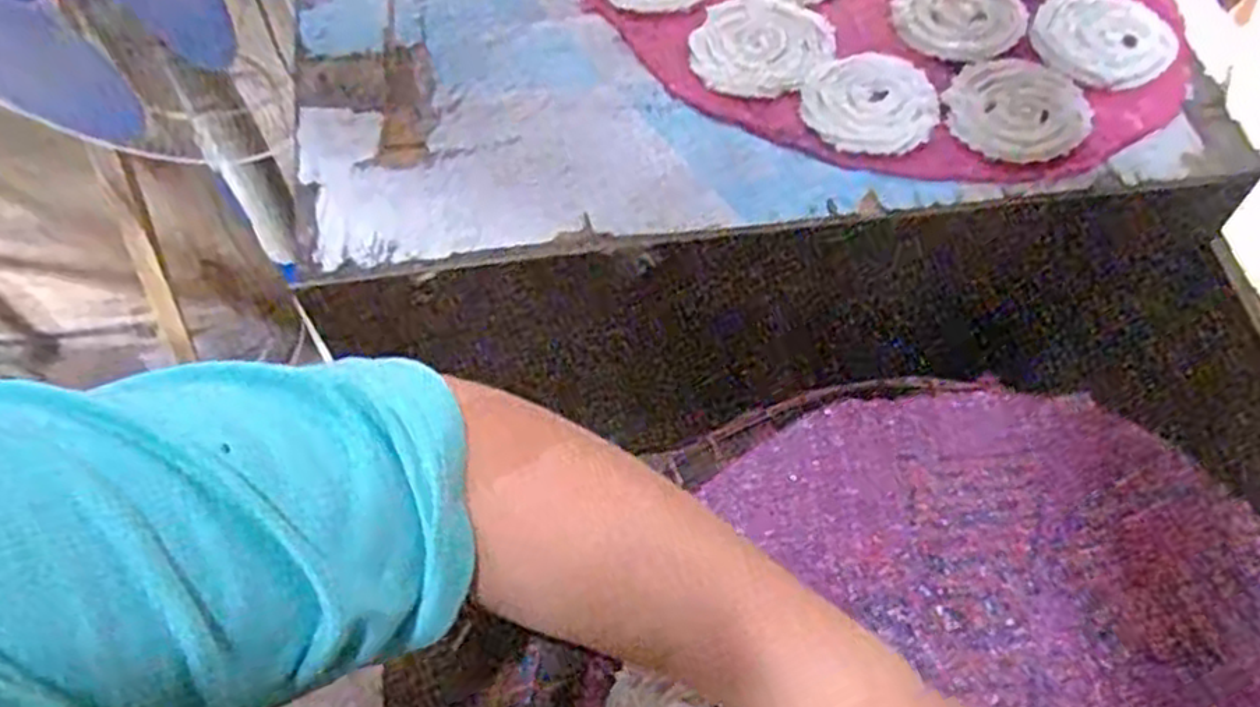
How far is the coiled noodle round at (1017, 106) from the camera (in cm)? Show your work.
Edge pixels: (945, 113), (1092, 113)
True size ≈ 8.3 cm
Size in the image = 1092 - 945 = 147 px
Focal length ≈ 900 px
Distance = focal length · true size / size in the image = 900 · 8.3 / 147 = 50.8 cm
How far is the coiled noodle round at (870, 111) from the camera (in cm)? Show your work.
Edge pixels: (799, 104), (939, 104)
True size ≈ 7.9 cm
Size in the image = 939 - 799 = 140 px
Distance = focal length · true size / size in the image = 900 · 7.9 / 140 = 50.8 cm
